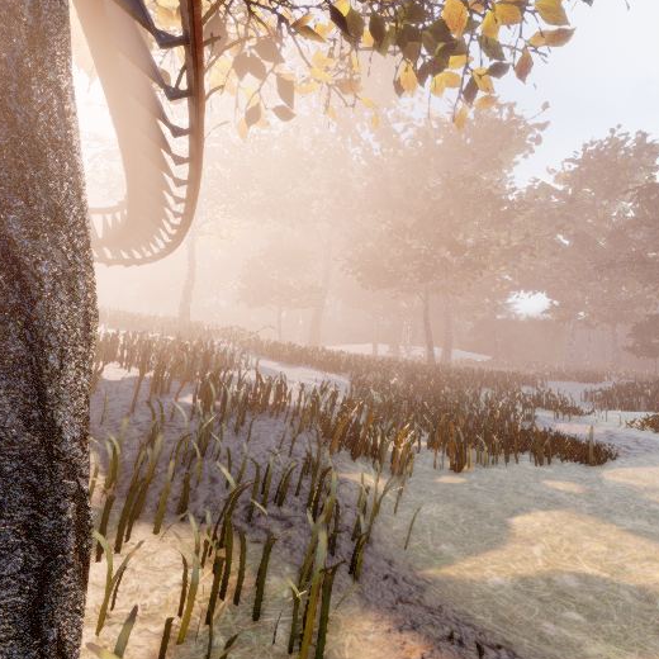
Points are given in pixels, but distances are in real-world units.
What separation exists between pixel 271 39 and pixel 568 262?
63544 millimetres

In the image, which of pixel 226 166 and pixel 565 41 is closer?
pixel 565 41

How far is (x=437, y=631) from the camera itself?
4.08m

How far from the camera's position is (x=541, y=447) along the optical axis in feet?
38.1

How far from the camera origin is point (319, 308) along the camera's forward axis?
5124cm

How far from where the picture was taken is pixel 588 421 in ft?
58.9

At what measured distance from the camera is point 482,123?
5171cm

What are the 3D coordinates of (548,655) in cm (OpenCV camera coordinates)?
(209, 311, 392)

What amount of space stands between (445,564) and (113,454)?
482cm

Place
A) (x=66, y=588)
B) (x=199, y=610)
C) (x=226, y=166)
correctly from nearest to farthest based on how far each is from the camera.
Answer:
(x=66, y=588), (x=199, y=610), (x=226, y=166)

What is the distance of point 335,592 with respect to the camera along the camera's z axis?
14.5 ft

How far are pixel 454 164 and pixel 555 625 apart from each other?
161 feet

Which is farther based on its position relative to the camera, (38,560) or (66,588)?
(66,588)

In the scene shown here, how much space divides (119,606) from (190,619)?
0.63m

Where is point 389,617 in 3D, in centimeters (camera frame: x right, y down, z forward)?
(61, 292, 418)

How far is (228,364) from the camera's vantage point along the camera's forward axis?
19639 millimetres

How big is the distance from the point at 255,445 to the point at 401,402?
32.0 feet

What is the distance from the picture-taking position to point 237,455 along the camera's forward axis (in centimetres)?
754

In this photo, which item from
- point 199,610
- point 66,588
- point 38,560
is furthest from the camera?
point 199,610

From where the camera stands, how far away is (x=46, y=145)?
1880mm

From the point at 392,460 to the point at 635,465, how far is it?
22.4 ft

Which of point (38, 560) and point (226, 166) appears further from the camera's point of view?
point (226, 166)

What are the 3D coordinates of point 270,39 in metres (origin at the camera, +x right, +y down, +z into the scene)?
(-1.14, -5.61, 7.73)
